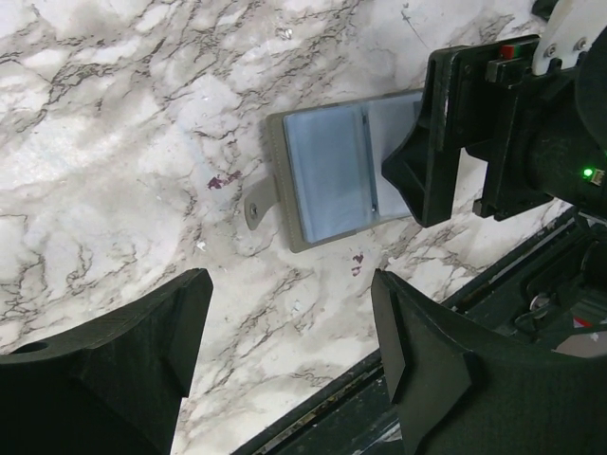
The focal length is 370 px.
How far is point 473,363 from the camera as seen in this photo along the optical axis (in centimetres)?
6.4

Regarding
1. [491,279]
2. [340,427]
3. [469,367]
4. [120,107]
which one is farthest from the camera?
[491,279]

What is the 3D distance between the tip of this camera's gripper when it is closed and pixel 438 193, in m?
0.118

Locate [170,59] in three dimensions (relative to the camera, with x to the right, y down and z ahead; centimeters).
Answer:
(-8.8, -11.2, 23.8)

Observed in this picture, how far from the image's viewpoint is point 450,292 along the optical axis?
36.8cm

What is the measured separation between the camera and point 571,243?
0.406 meters

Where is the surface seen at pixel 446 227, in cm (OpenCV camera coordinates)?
(13.0, -0.5, 34.7)

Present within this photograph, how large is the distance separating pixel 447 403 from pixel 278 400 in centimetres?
28.3

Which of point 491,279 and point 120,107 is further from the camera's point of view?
point 491,279

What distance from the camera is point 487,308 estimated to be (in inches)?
15.45

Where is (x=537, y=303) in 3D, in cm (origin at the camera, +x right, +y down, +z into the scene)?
(25.4, 7.9, 40.6)

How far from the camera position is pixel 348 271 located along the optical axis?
1.054ft

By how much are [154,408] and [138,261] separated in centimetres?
18.2

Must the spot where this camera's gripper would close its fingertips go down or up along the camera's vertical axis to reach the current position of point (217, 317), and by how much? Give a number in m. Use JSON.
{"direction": "down", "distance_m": 0.048}

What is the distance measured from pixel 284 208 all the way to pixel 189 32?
0.134m

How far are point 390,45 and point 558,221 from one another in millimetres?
271

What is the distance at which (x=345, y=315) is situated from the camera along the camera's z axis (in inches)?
13.03

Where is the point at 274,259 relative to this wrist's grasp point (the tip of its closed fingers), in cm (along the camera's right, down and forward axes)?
(-1.9, 0.3, 14.6)

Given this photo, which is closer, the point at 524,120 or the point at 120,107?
the point at 524,120

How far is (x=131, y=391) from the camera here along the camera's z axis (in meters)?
0.085

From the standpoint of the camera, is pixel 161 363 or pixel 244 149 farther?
pixel 244 149

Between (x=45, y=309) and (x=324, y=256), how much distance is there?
8.01 inches

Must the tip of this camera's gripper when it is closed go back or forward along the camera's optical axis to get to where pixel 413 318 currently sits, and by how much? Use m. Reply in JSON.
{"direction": "back", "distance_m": 0.051}

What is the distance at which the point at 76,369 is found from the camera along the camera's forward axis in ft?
0.213

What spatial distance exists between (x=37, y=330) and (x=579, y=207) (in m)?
0.332

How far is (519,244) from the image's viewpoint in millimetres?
386

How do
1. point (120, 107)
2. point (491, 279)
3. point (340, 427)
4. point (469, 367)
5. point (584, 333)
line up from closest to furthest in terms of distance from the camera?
1. point (469, 367)
2. point (120, 107)
3. point (340, 427)
4. point (491, 279)
5. point (584, 333)
